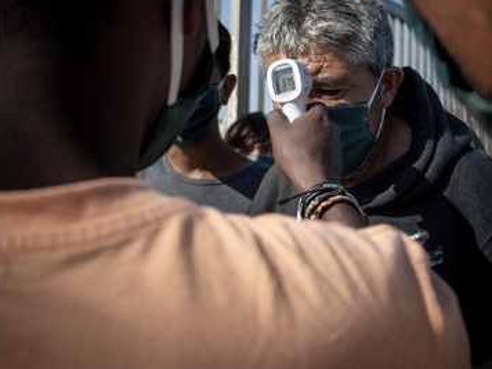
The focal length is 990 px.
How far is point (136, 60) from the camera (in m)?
0.687
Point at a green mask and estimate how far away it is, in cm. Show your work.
Location: (355, 131)
Endpoints: (348, 174), (383, 69)
Size in pixels = sqrt((383 - 348)^2 + (174 - 69)^2) = 111 px
True size ≈ 12.9 cm
Distance = focal length * true size / size in pixels = 990 * 12.9 / 111 = 115.1 cm
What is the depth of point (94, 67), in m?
0.666
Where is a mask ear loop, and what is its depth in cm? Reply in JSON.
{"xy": [180, 18], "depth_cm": 70.7}
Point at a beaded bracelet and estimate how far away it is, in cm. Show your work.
Location: (325, 201)
Endpoints: (299, 203), (355, 198)
Size in pixels = sqrt((355 - 299)^2 + (203 - 198)^2) = 56 px
True size ≈ 5.6 cm
Distance = focal length * true size / size in pixels = 990 * 5.6 / 56 = 99.0 cm
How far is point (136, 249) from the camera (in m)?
0.625
